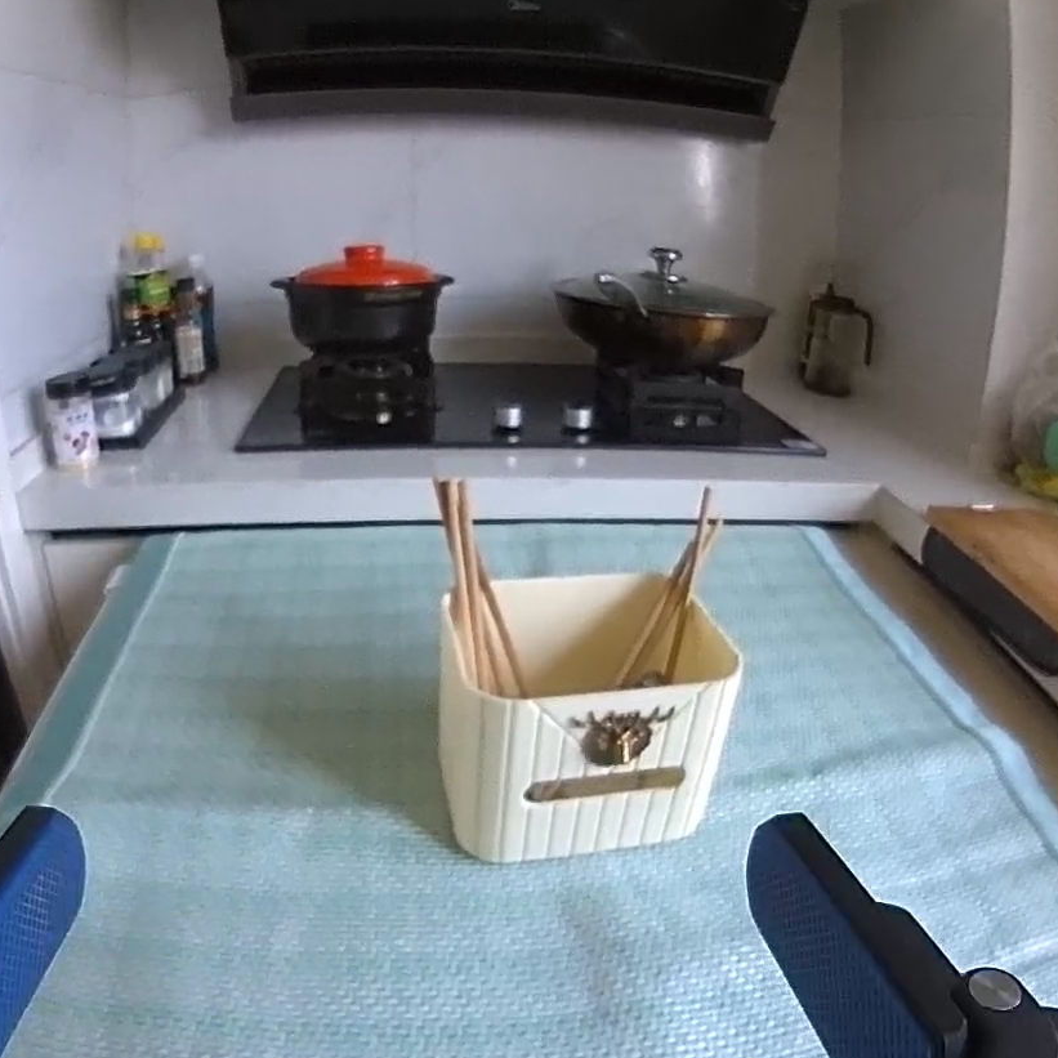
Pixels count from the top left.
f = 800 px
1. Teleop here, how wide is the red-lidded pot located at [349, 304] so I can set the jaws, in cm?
Approximately 20.0 centimetres
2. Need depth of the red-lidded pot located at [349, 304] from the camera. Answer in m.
Approximately 0.977 metres
